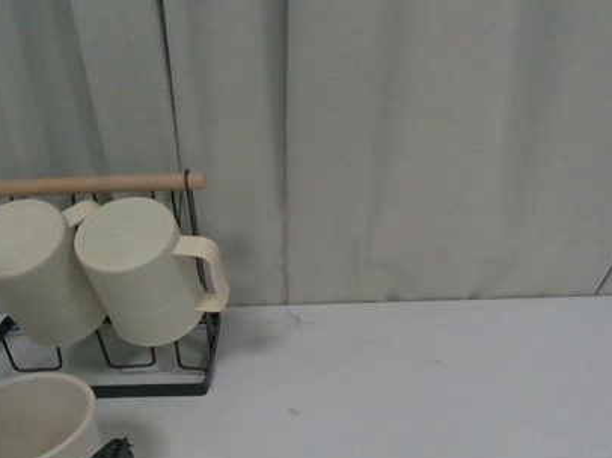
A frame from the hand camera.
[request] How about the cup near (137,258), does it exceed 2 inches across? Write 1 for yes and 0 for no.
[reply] 1
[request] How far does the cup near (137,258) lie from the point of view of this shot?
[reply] 16.6 inches
